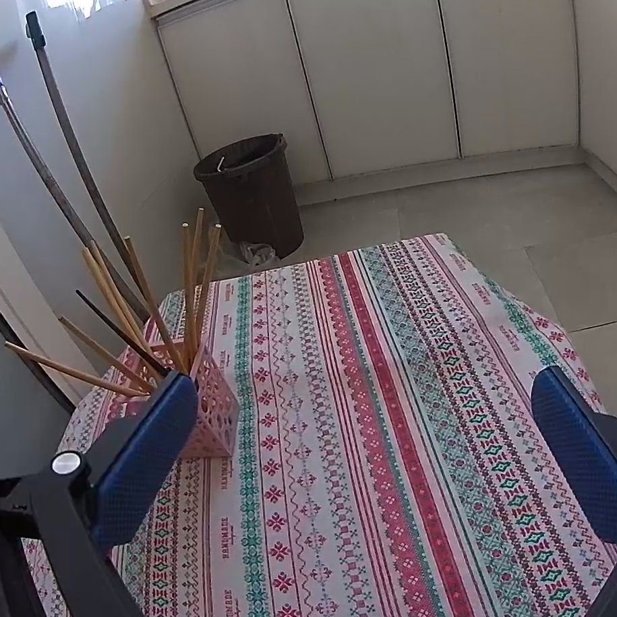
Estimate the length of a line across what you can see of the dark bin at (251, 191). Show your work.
Physical size ≈ 21.9 cm
Opposite edges: (213, 209), (293, 193)
Apparent size = sqrt((293 - 213)^2 + (209 - 193)^2) = 82 px
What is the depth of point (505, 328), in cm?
43.2
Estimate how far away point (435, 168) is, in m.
1.268
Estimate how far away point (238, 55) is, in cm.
105.3
